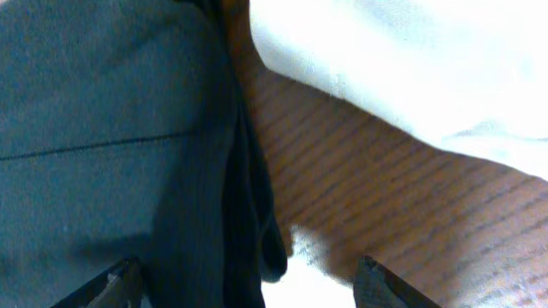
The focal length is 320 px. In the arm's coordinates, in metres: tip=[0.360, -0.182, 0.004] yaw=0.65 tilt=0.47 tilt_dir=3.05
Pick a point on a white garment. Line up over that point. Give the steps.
White garment: pixel (443, 56)
Going straight down, the gripper lands at: (258, 268)
Error right in the image ≈ 0.047 m
Error up in the image ≈ 0.061 m
Image right, in the arm's axes = (cos(yaw), sin(yaw)) = (cos(0.65), sin(0.65)) = (0.796, 0.605)
Image up, in the arm's axes = (-sin(yaw), cos(yaw)) = (-0.605, 0.796)
Move = error right * image right + error up * image up = 0.047 * (0.796, 0.605) + 0.061 * (-0.605, 0.796) = (0.001, 0.077) m
Target = tip + move = (0.360, -0.182) + (0.001, 0.077) = (0.361, -0.105) m
Length of the move = sqrt(0.001^2 + 0.077^2) = 0.077 m
Lined up before moving (within 0.02 m)? 0.077 >= 0.02, so no
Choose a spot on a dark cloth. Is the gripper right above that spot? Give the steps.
Dark cloth: pixel (98, 166)
Going straight down, the gripper lands at: (258, 268)
Error right in the image ≈ -0.065 m
Error up in the image ≈ 0.029 m
Image right, in the arm's axes = (cos(yaw), sin(yaw)) = (cos(0.65), sin(0.65)) = (0.796, 0.605)
Image up, in the arm's axes = (-sin(yaw), cos(yaw)) = (-0.605, 0.796)
Move = error right * image right + error up * image up = -0.065 * (0.796, 0.605) + 0.029 * (-0.605, 0.796) = (-0.069, -0.016) m
Target = tip + move = (0.360, -0.182) + (-0.069, -0.016) = (0.291, -0.198) m
Length of the move = sqrt((-0.069)^2 + (-0.016)^2) = 0.071 m
Lined up (within 0.02 m)? 0.071 >= 0.02, so no
